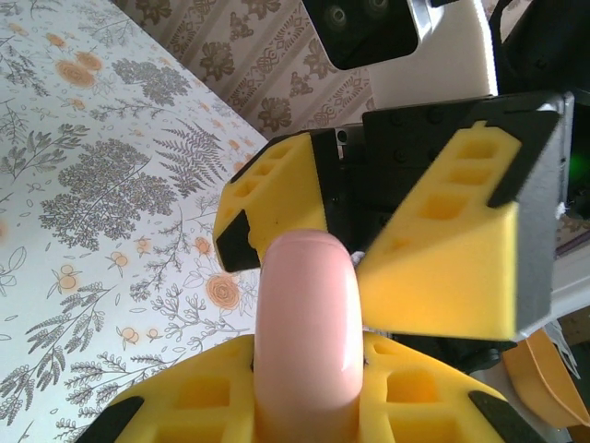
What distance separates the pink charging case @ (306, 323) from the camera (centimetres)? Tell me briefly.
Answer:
About 6.5 cm from the camera.
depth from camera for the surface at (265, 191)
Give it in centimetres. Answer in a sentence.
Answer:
The depth is 13.5 cm.
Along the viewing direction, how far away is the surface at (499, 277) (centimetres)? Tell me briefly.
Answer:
Approximately 7.8 cm.
